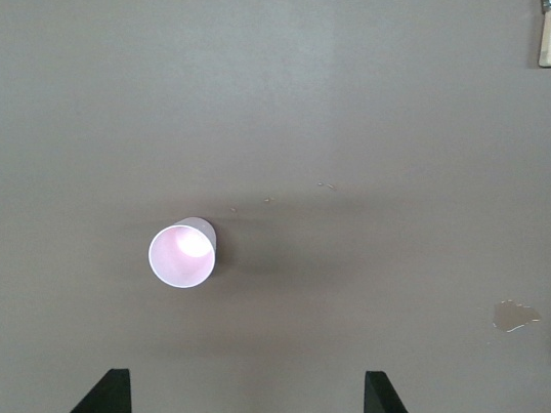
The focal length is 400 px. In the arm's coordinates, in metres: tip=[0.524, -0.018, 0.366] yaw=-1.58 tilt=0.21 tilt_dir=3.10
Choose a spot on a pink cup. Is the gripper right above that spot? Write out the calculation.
Pink cup: at (183, 248)
Going straight down, the gripper lands at: (268, 193)
Gap right in the image ≈ -0.114 m
Gap up in the image ≈ -0.070 m
Image right, in the arm's axes = (cos(yaw), sin(yaw)) = (cos(-1.58), sin(-1.58)) = (-0.009, -1.000)
Image up, in the arm's axes = (-sin(yaw), cos(yaw)) = (1.000, -0.009)
Move = gap right × image right + gap up × image up = -0.114 × (-0.009, -1.000) + (-0.070) × (1.000, -0.009) = (-0.069, 0.115) m
New position = tip + move = (0.524, -0.018) + (-0.069, 0.115) = (0.455, 0.097) m
Distance to move = √((-0.069)² + 0.115²) = 0.134 m
Lined up (within 0.02 m)? 0.134 ≥ 0.02, so no
